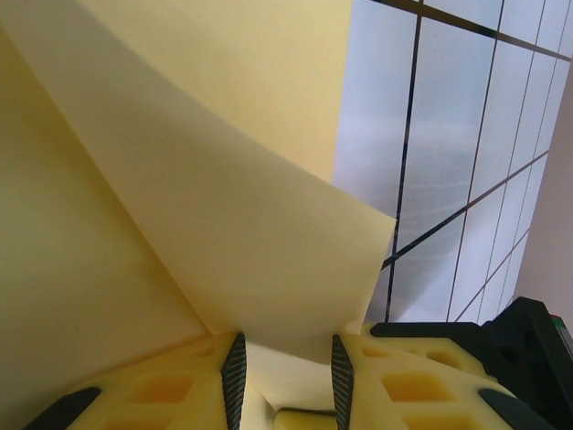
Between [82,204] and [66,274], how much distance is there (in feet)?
0.042

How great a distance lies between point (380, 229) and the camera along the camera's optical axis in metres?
0.088

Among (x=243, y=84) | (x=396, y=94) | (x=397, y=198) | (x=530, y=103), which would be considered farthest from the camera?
(x=530, y=103)

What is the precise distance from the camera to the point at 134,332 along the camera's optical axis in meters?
0.074

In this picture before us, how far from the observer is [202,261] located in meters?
0.080

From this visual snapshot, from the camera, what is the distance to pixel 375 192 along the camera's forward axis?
138mm

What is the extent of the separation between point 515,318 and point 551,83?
0.326 meters

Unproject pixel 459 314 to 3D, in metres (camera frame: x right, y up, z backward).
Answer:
(0.137, -0.079, -0.286)

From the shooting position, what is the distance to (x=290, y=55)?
3.52 inches

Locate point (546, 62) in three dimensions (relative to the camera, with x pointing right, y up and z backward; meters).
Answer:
(0.226, 0.132, -0.313)

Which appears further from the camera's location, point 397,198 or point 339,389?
point 397,198

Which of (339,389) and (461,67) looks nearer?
(339,389)

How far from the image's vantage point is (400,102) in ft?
0.448

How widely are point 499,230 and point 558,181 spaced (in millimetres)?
258

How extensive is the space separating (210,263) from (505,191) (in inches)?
12.12

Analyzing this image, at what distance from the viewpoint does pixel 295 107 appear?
95mm

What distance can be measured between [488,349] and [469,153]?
13.0 centimetres

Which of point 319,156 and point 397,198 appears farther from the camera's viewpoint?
point 397,198

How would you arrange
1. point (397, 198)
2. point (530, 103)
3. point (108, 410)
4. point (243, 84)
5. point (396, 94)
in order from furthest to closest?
point (530, 103)
point (397, 198)
point (396, 94)
point (243, 84)
point (108, 410)

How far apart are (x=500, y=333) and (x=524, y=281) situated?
20.23 inches

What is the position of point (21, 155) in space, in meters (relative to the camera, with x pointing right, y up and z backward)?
(-0.040, 0.009, -0.054)

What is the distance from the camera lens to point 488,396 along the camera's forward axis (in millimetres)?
60

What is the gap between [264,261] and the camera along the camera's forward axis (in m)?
0.084
